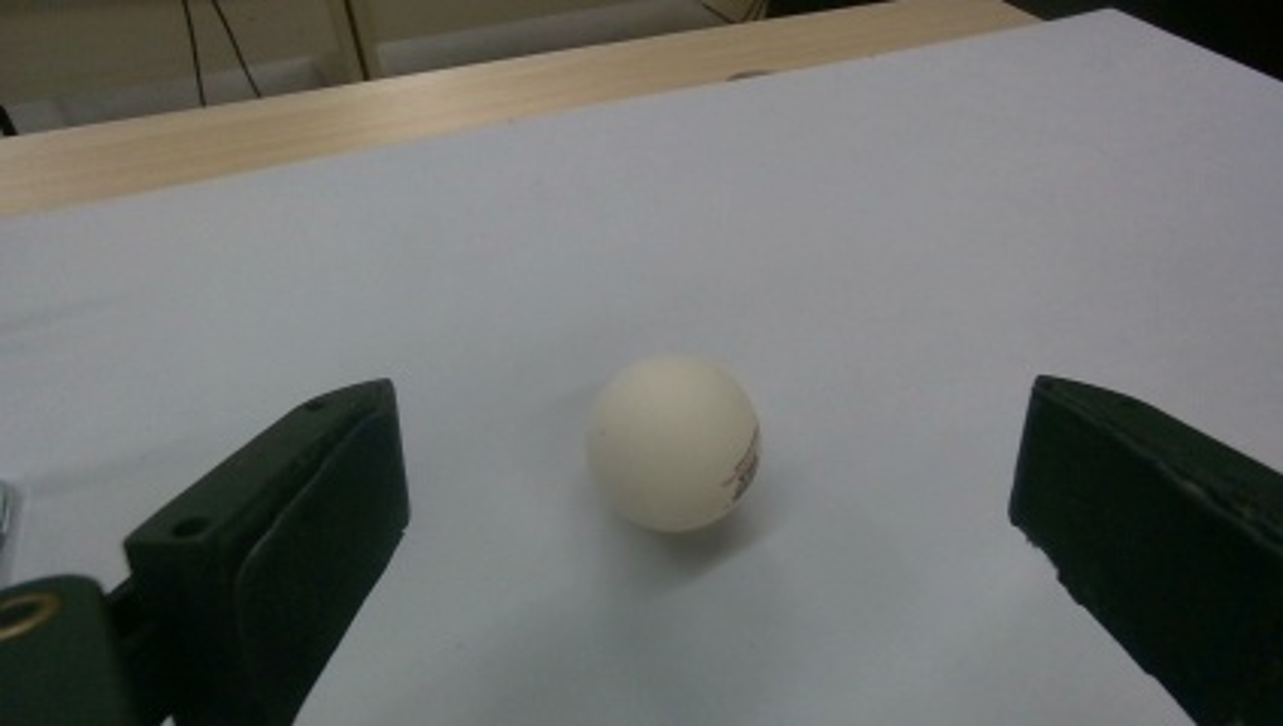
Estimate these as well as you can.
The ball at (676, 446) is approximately 3.6 cm in width.
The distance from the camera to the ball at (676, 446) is 13.4 cm.
